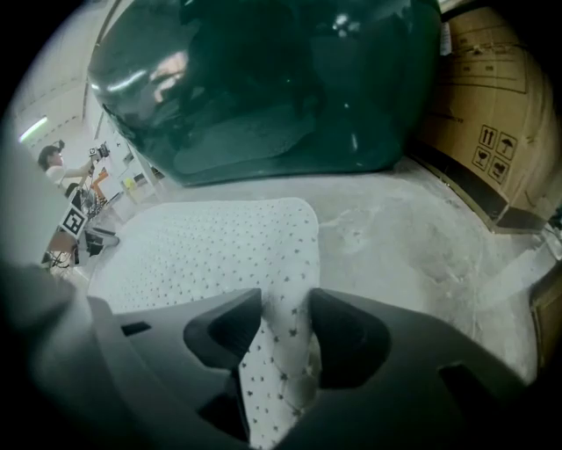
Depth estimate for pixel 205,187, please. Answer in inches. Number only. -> 13.9
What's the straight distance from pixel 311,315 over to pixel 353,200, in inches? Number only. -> 7.3
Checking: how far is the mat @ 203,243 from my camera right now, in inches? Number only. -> 7.1
